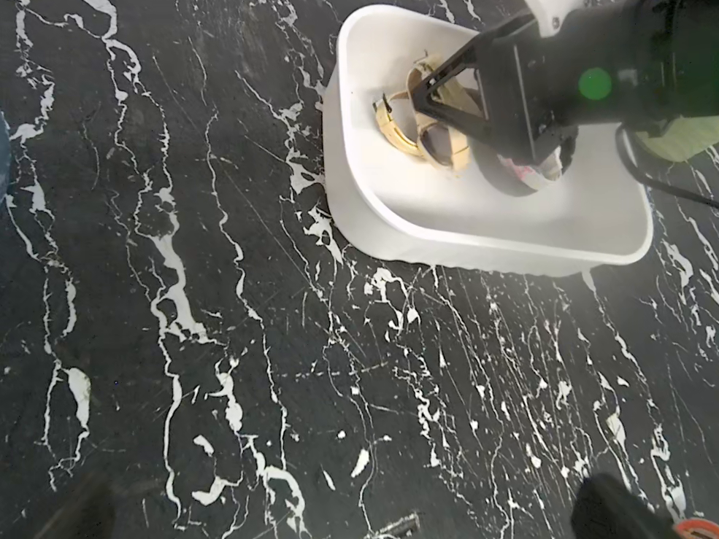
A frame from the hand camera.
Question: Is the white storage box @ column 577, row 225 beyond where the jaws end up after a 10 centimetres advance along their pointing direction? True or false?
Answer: True.

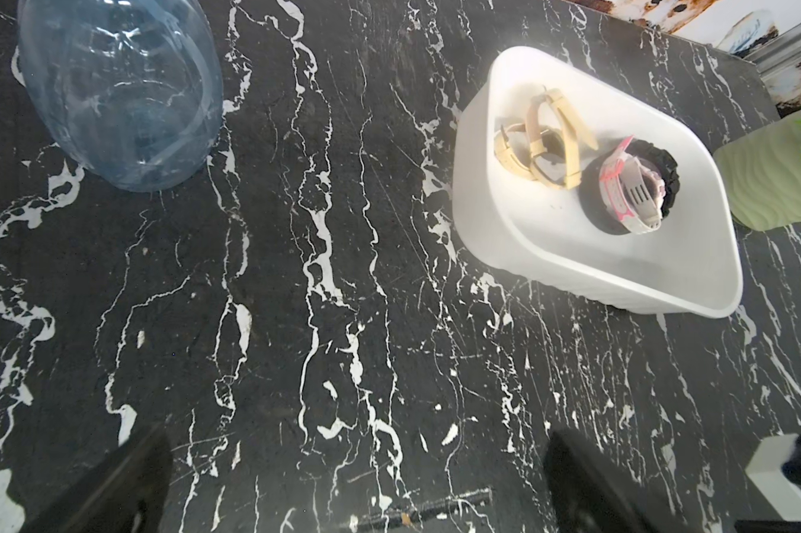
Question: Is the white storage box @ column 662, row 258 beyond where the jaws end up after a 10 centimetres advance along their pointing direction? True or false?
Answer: True.

